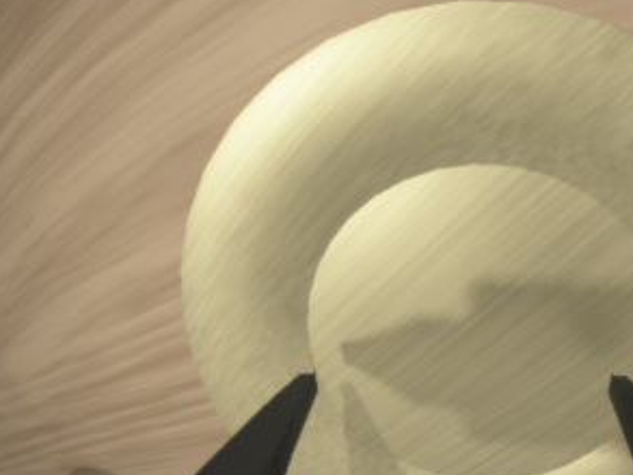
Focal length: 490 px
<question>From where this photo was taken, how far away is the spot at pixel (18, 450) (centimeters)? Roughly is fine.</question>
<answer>30</answer>
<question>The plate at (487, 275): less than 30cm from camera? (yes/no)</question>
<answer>yes</answer>
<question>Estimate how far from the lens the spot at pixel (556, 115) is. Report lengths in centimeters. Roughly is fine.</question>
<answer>11</answer>
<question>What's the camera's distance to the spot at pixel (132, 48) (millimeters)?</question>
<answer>168</answer>
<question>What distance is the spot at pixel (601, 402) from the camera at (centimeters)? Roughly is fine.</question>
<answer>14</answer>
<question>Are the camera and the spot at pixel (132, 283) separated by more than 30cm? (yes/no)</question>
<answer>no</answer>
